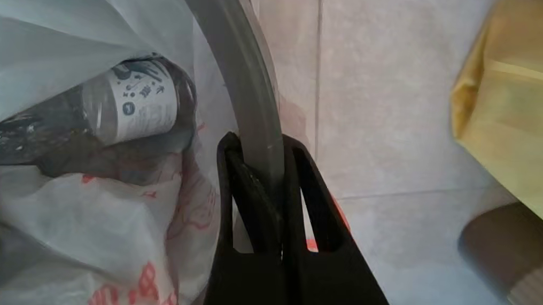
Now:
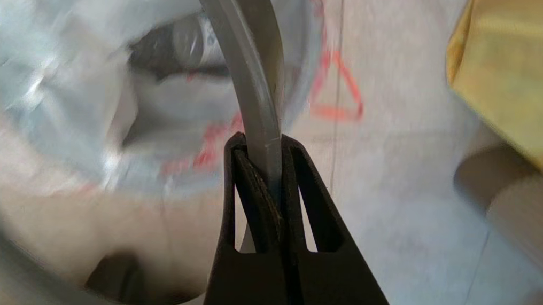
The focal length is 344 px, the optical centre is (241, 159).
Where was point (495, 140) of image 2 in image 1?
[511, 199]
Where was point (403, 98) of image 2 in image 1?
[398, 152]
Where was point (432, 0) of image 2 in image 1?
[433, 34]
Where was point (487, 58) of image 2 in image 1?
[508, 112]
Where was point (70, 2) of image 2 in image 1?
out of view
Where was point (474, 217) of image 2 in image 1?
[483, 281]
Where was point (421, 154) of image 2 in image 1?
[420, 215]
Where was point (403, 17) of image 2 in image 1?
[396, 55]
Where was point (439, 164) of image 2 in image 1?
[441, 225]
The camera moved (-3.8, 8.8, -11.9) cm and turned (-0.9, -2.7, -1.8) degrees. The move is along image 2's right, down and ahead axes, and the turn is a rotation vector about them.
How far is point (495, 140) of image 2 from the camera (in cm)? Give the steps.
Same point in image 1: (511, 199)
Lens distortion: small
With the camera's turn undone = (511, 199) rotated by (0.9, 2.7, 1.8) degrees = (536, 204)
Parallax in y = 204 - 140 = 64 px
Pixels from centre = 204 - 159 = 45 px
Depth = (focal length × move down - pixels from centre × move ahead) / parallax = (344 × 8.8 - 45 × (-11.9)) / 64 = (3027.2 - (-535.5)) / 64 = 3562.7 / 64 = 55.7 cm
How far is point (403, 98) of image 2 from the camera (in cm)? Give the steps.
Same point in image 1: (398, 152)
Lens distortion: small
With the camera's turn undone = (398, 152) rotated by (0.9, 2.7, 1.8) degrees = (418, 152)
Parallax in y = 152 - 98 = 54 px
Pixels from centre = 152 - 159 = -7 px
Depth = (focal length × move down - pixels from centre × move ahead) / parallax = (344 × 8.8 - (-7) × (-11.9)) / 54 = (3027.2 - 83.3) / 54 = 2943.9 / 54 = 54.5 cm
